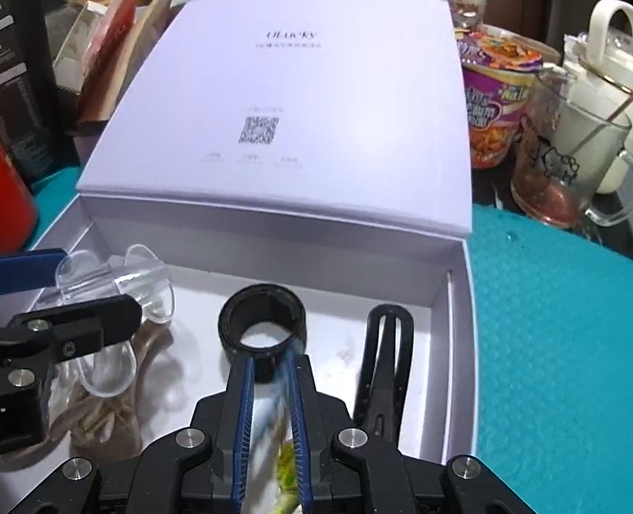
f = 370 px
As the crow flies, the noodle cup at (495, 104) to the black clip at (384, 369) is 24 centimetres.
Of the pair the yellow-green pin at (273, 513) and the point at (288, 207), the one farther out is the point at (288, 207).
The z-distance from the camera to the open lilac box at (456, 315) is 15 centimetres.
